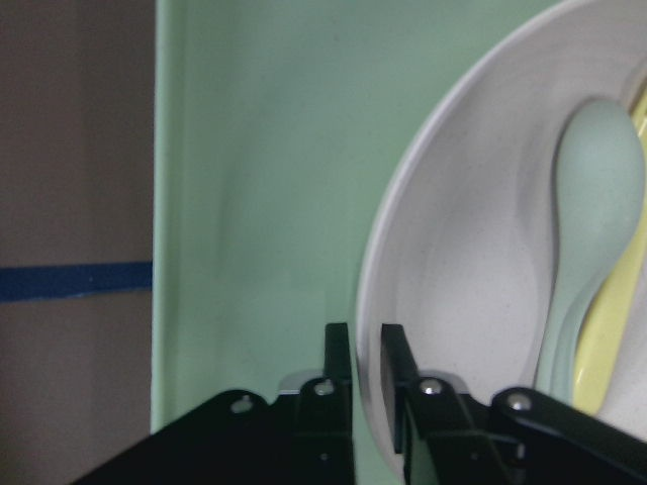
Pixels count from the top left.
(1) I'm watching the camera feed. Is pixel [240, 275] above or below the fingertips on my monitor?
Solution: above
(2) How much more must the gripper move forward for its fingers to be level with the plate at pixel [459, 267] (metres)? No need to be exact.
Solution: 0.03 metres
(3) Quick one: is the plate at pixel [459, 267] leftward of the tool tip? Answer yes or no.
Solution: no
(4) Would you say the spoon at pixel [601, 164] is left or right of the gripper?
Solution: right
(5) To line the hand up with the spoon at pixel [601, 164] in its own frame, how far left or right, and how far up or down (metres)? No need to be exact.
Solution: 0.09 metres to the right, 0.06 metres up
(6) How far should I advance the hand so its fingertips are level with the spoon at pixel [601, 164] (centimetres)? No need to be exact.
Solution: 3 centimetres
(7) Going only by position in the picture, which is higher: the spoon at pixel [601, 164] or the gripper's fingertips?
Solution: the spoon at pixel [601, 164]
